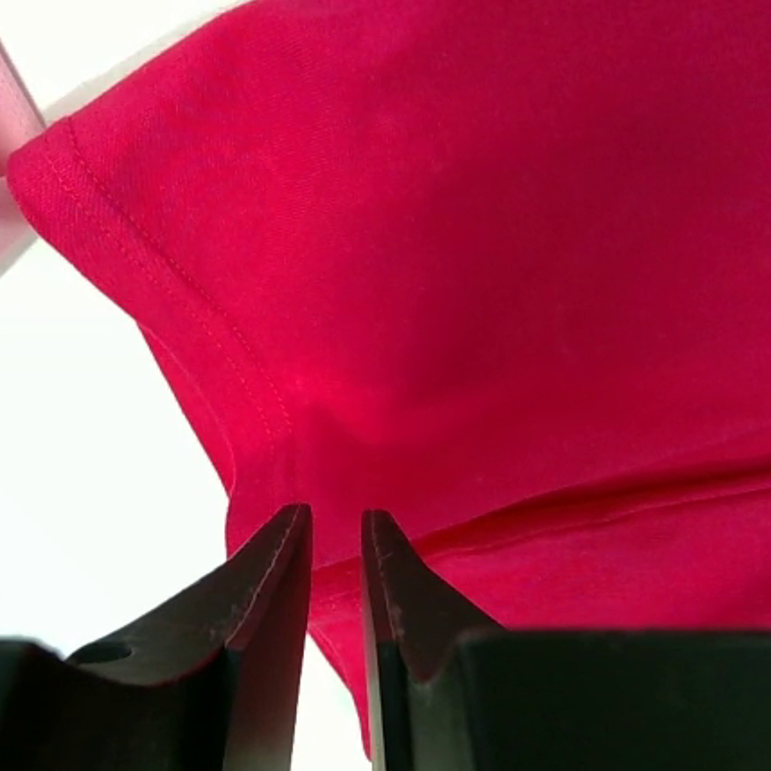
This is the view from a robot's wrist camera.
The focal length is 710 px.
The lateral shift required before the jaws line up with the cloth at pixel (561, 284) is 5 cm right.
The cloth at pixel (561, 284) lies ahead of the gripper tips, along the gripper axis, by 4 cm.
